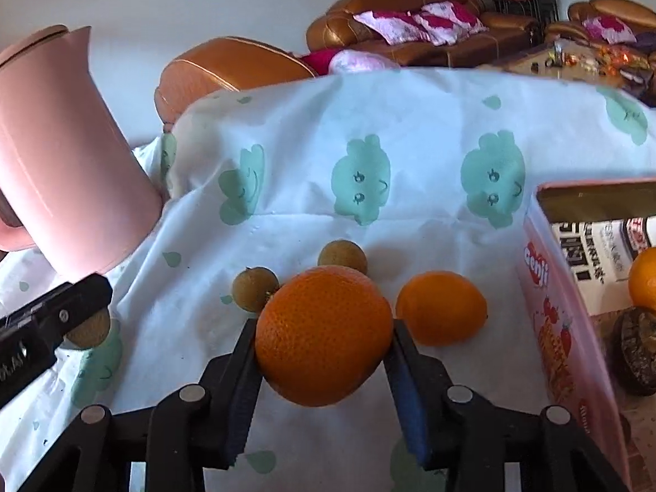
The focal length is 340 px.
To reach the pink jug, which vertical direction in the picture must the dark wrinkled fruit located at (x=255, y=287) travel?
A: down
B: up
B
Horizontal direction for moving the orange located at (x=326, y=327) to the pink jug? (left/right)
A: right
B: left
B
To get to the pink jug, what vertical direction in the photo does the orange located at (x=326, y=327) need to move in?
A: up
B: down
A
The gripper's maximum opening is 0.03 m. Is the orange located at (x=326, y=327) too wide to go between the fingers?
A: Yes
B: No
A
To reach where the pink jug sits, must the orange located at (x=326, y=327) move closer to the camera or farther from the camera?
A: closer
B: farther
B
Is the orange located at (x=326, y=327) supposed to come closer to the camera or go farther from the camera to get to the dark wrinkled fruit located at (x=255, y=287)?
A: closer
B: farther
B
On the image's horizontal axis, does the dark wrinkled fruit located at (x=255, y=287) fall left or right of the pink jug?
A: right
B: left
A
